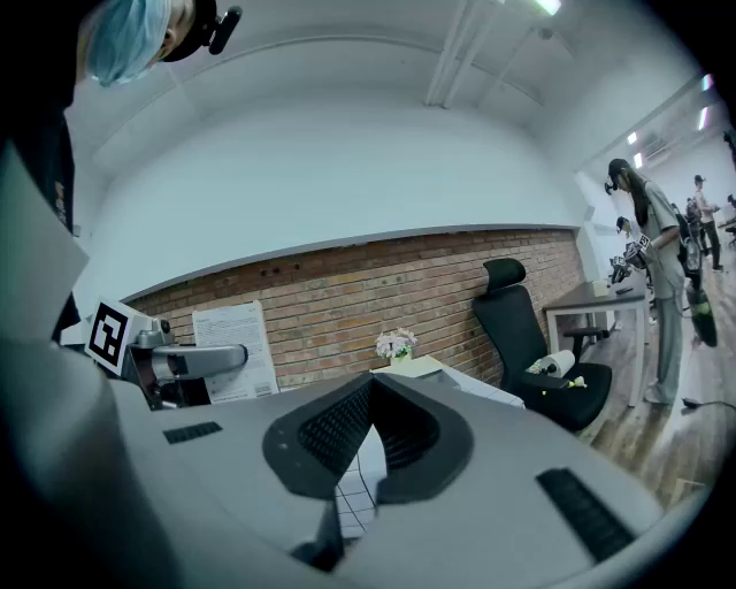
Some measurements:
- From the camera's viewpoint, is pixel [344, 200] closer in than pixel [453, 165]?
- Yes.
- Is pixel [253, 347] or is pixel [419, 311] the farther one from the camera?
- Pixel [419, 311].
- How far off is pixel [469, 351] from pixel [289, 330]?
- ~106.6 cm.
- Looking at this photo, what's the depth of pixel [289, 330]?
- ~86.3 cm.
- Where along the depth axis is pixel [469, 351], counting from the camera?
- ~96.1 cm.
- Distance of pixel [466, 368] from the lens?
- ~94.1 cm.
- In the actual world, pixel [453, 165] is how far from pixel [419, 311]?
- ~107.3 cm.
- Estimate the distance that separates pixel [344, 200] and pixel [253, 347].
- ~87.1 cm.
